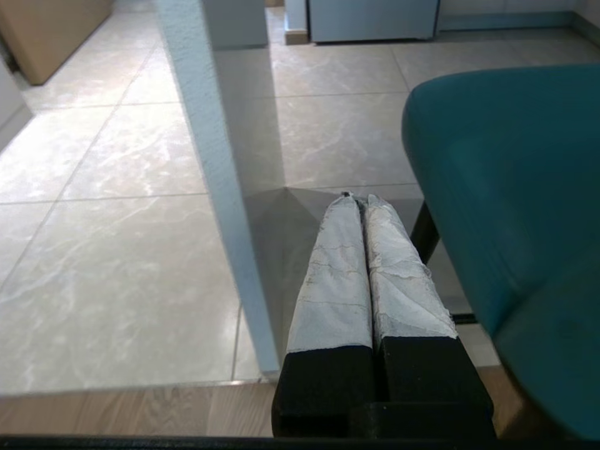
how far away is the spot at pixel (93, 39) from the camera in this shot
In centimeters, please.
I'd say 237.9 cm.
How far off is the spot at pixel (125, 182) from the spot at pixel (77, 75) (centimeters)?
Straight line: 99.9 cm.
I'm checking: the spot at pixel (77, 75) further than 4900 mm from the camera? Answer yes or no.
no
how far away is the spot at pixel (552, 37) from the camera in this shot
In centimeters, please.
About 213.0 cm from the camera.
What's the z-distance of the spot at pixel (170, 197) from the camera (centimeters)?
Its depth is about 133.6 cm.
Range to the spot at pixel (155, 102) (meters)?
Depth: 1.805 m.
